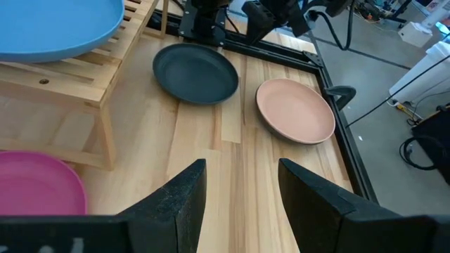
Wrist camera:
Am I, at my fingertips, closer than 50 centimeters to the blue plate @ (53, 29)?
Yes

